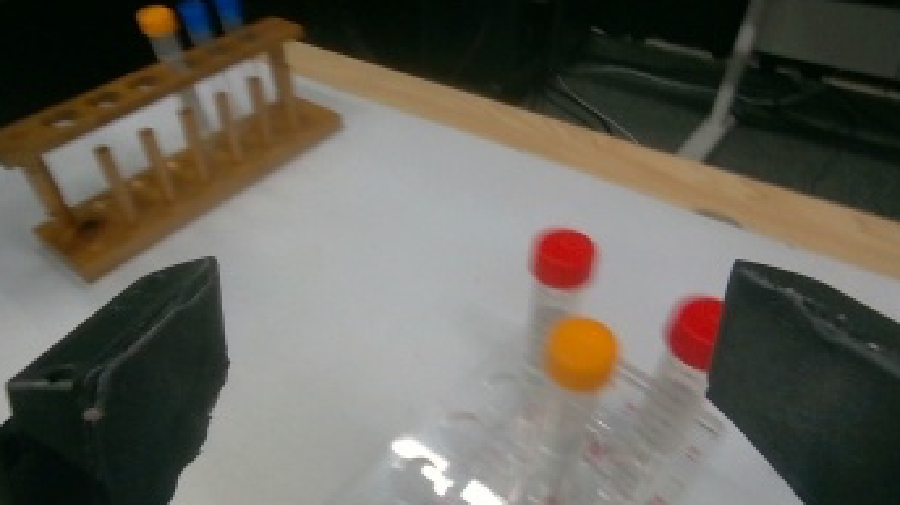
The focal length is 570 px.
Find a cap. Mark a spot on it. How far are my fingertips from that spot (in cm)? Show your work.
Where the fingertips would meet: pixel (454, 288), depth ≈ 11.2 cm
Cap: pixel (582, 346), depth ≈ 16.4 cm
Ahead = object depth - fingertip depth = 16.4 - 11.2 = 5.2 cm
Right of the fingertips ≈ 4.1 cm
Down from the fingertips ≈ 2.0 cm
Distance = √(ahead² + right² + down²) = √(5.2² + 4.1² + 2.0²) = 6.9 cm
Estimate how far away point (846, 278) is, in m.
0.345
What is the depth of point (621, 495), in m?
0.183
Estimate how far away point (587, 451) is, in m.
0.195
